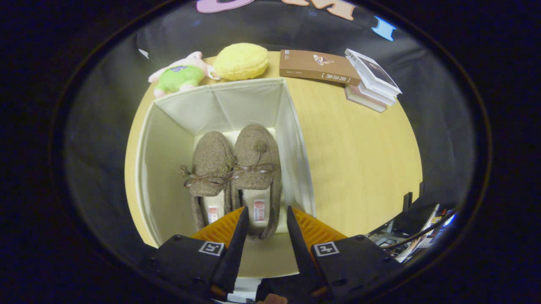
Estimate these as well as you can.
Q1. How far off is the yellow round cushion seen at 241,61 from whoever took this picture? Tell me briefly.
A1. 10 inches, roughly.

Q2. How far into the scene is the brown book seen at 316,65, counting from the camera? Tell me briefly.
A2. Somewhere near 13 inches.

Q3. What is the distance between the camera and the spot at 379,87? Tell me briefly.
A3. 12 inches.

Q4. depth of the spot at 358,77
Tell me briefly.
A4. Somewhere near 12 inches.

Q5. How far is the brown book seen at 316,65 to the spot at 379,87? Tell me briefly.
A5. 9 inches or so.

